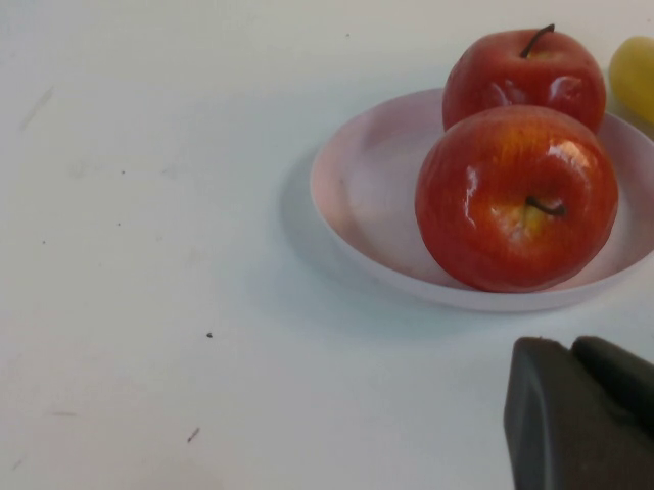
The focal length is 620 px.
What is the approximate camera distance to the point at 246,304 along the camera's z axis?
0.294m

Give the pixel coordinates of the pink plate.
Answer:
(358, 195)

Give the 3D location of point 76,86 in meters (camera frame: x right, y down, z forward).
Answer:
(-0.188, -0.131, 0.475)

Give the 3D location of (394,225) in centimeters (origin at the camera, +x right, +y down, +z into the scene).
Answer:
(3.8, -1.8, 32.9)

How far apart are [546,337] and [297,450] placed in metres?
0.118

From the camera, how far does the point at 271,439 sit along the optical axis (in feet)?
0.786

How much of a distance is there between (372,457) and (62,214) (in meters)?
0.229

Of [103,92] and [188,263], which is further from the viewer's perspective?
[103,92]

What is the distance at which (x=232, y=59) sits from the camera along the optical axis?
49.7cm

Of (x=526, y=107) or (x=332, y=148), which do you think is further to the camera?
(x=332, y=148)

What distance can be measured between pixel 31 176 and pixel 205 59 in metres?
0.179

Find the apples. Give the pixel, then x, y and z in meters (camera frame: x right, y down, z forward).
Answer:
(516, 199), at (0.076, -0.023, 0.245)

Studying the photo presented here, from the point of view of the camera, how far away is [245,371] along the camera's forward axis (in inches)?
10.42

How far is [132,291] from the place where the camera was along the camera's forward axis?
305 mm

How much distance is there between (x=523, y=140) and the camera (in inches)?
9.58

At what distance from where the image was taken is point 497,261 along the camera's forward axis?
249 mm

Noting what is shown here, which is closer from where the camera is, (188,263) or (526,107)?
(526,107)

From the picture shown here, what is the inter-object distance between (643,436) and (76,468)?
213 millimetres

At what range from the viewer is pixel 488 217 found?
24.6 cm
